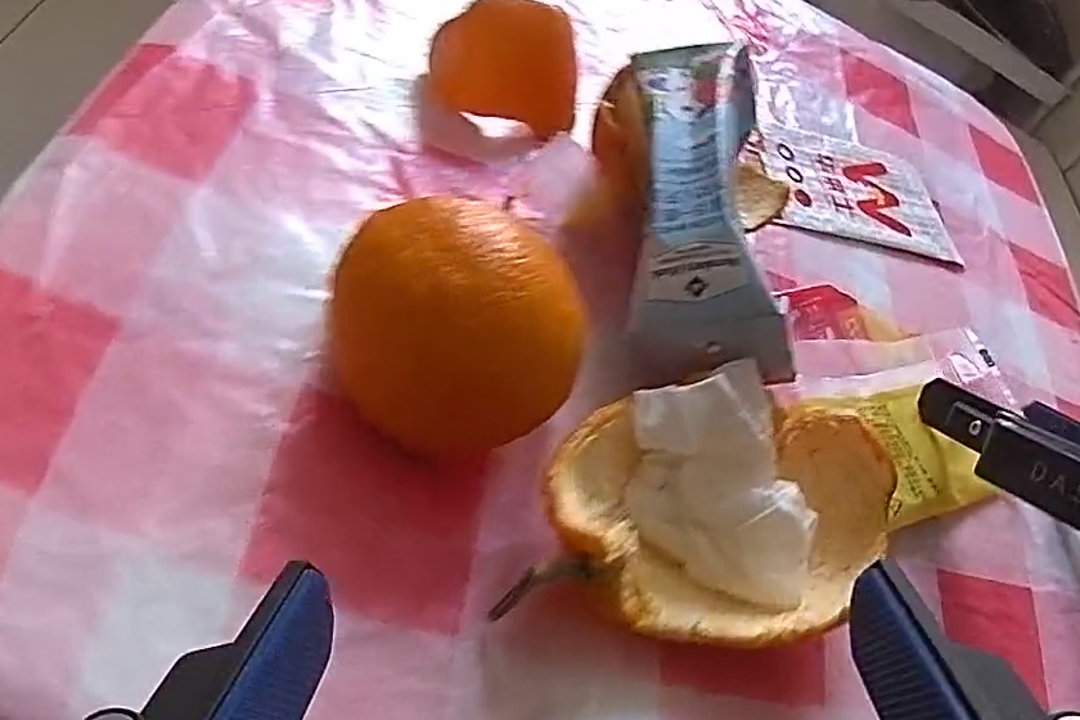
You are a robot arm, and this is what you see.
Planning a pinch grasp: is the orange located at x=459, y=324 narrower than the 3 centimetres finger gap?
No.
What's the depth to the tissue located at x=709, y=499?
21.1 centimetres.
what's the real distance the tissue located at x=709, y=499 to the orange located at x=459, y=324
8.2 centimetres.
